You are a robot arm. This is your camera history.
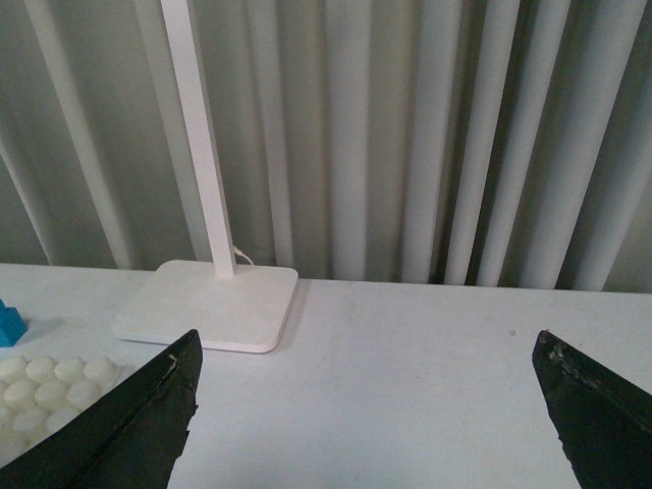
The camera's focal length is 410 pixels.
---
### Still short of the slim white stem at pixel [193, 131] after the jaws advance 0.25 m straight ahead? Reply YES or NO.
YES.

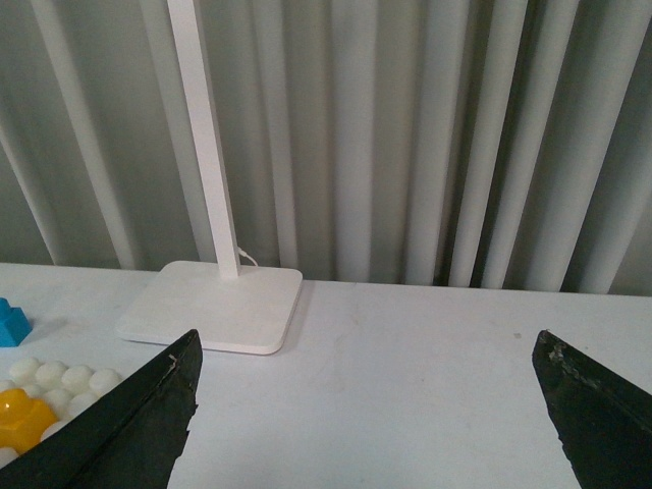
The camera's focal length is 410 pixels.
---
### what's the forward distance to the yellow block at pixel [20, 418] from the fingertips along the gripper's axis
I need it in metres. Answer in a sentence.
The forward distance from the fingertips along the tool axis to the yellow block at pixel [20, 418] is 0.137 m.

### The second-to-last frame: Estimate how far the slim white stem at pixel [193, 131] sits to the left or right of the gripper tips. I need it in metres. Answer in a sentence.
Lining my fingers up with the slim white stem at pixel [193, 131] takes a sideways move of 0.155 m left.

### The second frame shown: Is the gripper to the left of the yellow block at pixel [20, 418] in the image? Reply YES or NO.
NO.

